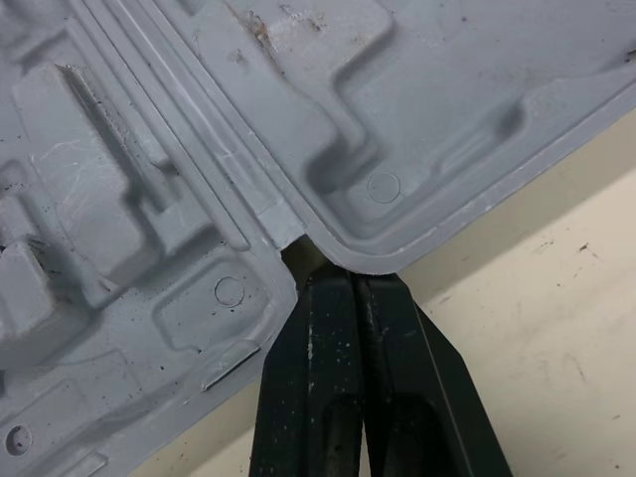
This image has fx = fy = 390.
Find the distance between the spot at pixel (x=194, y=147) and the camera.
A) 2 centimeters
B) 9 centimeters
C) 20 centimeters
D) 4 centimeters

B

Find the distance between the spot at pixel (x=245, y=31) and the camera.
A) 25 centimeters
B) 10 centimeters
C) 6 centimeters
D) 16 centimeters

B

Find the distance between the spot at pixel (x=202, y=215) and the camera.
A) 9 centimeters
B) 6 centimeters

A

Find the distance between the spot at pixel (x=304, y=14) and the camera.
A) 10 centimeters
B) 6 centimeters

A

